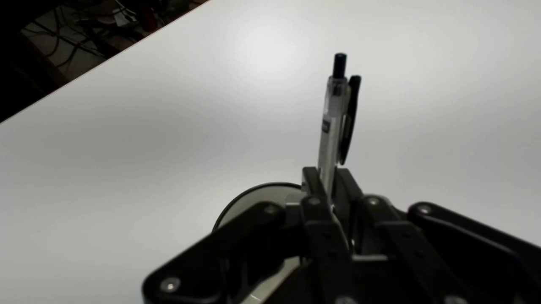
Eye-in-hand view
What depth does the camera see the surface at (x=427, y=173) at? -> Its depth is about 325 mm.
What's the depth of the pen located at (x=333, y=126) in this frame? -> Somewhere near 158 mm.
Which is closer to where the photo was taken from, the surface at (x=118, y=23) or the surface at (x=507, y=179)? -> That would be the surface at (x=507, y=179).
How far apart, point to point, are the pen located at (x=333, y=126) and the surface at (x=512, y=44)? -> I'd say 387 mm.
the camera and the surface at (x=323, y=49) more than 800 mm apart? -> No
